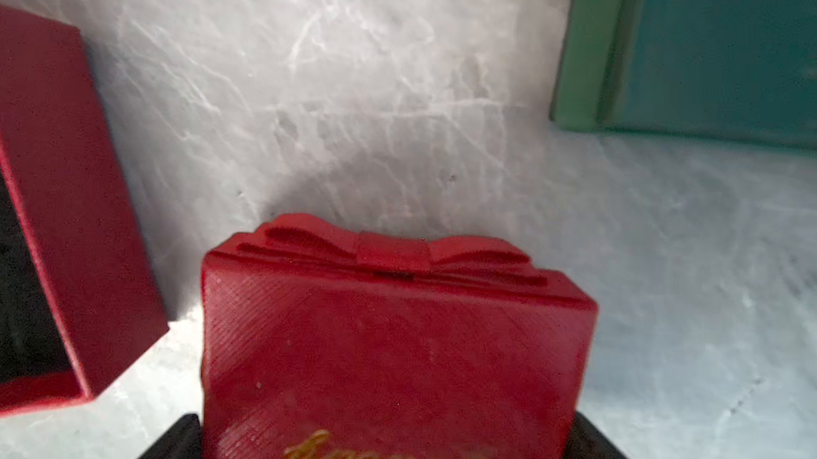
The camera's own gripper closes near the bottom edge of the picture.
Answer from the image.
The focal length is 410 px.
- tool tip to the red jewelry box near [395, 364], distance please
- 21 millimeters
